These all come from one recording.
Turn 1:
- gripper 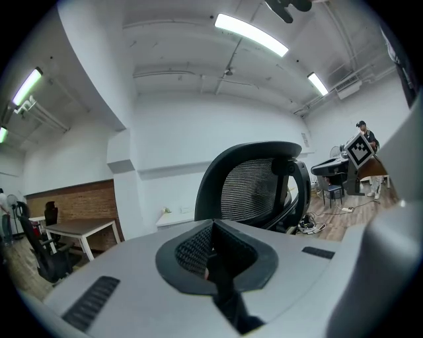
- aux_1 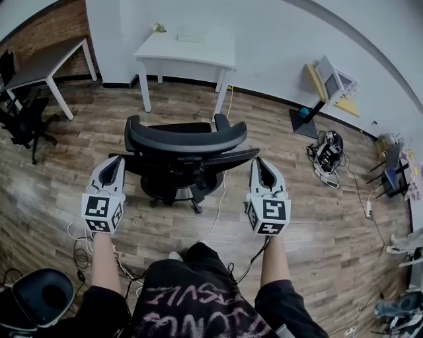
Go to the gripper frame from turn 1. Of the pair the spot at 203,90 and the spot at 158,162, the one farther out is the spot at 203,90.
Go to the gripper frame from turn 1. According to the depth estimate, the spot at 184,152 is 1.6 m from the camera.
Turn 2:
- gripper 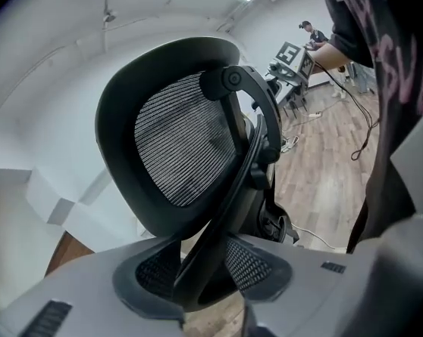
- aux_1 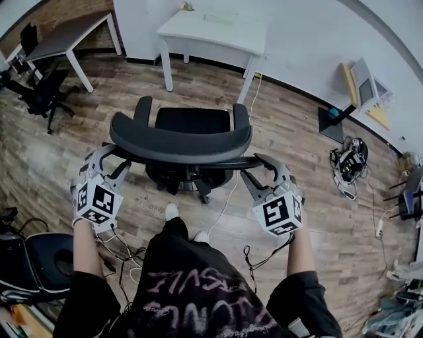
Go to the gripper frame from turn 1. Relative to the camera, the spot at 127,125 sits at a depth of 1.2 m.
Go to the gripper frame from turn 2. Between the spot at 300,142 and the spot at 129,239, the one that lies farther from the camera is the spot at 300,142.
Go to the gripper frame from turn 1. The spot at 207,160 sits 1.7 m from the camera.
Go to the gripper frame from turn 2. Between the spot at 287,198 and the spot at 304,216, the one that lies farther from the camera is the spot at 287,198.
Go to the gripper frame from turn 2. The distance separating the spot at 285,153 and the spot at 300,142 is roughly 0.3 m.
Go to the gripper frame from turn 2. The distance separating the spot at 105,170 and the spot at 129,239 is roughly 1.0 m.
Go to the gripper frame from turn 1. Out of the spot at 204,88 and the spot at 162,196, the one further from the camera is the spot at 204,88.
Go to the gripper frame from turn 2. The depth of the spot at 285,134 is 1.9 m.
